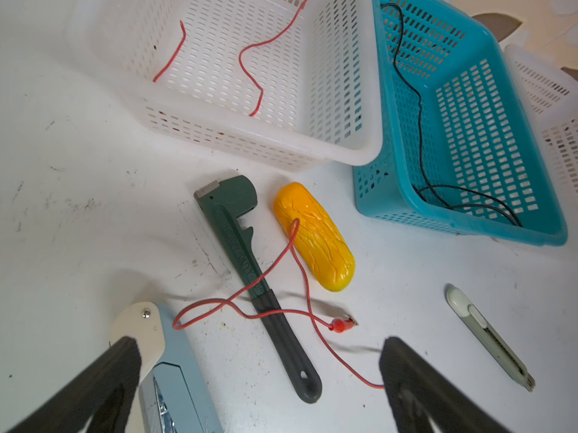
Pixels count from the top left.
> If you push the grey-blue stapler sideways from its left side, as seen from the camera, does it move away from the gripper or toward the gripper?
Toward the gripper
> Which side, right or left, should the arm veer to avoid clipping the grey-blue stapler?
Right
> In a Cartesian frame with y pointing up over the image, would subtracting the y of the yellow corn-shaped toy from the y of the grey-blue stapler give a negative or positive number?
Negative
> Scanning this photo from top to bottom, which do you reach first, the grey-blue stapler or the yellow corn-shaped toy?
The yellow corn-shaped toy
